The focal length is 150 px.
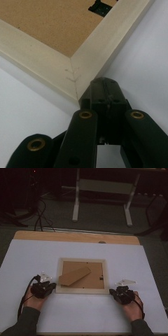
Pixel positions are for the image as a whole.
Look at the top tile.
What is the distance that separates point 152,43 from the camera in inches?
5.19

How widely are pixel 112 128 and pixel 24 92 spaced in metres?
0.07

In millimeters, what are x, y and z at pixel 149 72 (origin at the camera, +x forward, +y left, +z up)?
(121, -53, 9)

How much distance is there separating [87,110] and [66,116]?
3.8 centimetres

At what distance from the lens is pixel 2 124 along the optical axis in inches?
4.34

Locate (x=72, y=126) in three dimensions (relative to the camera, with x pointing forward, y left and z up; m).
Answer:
(0.064, 0.005, -0.018)

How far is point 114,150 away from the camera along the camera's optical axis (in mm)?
82

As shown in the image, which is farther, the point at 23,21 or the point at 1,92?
the point at 23,21

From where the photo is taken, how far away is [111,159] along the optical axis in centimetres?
8.4

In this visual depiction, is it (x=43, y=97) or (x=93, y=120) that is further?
(x=43, y=97)

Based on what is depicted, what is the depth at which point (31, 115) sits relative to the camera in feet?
0.37

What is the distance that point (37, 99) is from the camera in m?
0.12

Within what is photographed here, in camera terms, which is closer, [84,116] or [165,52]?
[84,116]

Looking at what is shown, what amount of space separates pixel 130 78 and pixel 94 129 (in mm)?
70

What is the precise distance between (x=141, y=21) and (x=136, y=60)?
44mm

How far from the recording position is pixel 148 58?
0.13 m

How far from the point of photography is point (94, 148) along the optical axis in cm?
5.3

